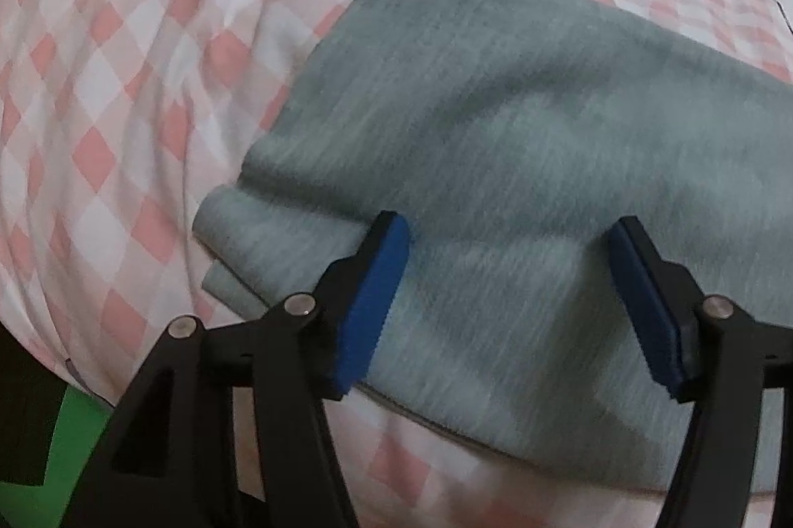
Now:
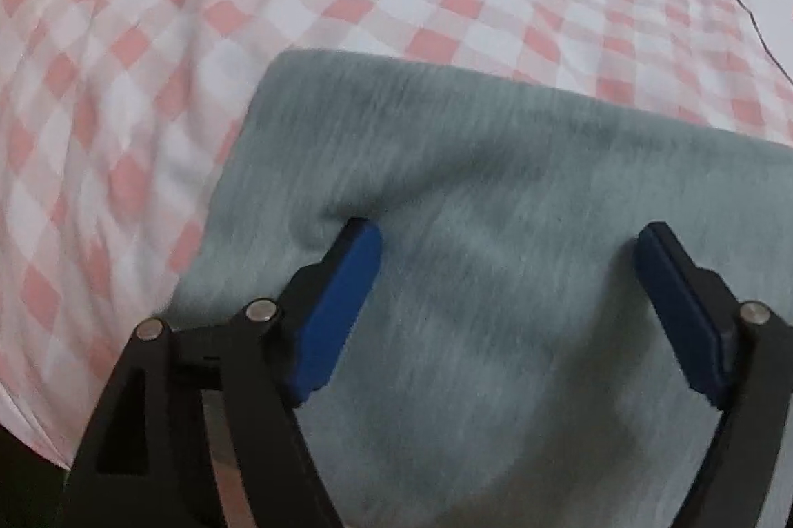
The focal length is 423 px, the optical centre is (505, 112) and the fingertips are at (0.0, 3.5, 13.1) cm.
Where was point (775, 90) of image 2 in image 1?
out of view
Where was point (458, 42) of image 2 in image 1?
out of view
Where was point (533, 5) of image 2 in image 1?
out of view
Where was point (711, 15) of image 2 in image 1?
[744, 2]
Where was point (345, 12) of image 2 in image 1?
out of view
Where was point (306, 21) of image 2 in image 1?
out of view
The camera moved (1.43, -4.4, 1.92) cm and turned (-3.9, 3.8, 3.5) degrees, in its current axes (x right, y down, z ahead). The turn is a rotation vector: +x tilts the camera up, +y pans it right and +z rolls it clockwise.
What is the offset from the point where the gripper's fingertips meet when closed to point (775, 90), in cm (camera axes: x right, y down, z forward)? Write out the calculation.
Same point in image 1: out of view, so can't triangulate
Estimated depth ≈ 20.7 cm
Right of the camera ≈ 15.5 cm
Down from the camera ≈ -1.3 cm
Offset = (right, down, depth) - fingertips = (15.5, -1.3, 20.7) - (0.0, 3.5, 13.1) = (15.5, -4.8, 7.6) cm
Between the fingers? no
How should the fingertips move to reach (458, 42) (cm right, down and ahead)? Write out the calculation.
Same point in image 1: out of view, so can't triangulate
Estimated depth ≈ 15.6 cm
Right of the camera = (x - centre x) * depth / focal length = (458 - 505) * 15.6 / 423 = -1.7 cm
Down from the camera = (y - centre y) * depth / focal length = (42 - 112) * 15.6 / 423 = -2.6 cm
Offset = (right, down, depth) - fingertips = (-1.7, -2.6, 15.6) - (0.0, 3.5, 13.1) = (-1.7, -6.1, 2.5) cm
Between the fingers? no
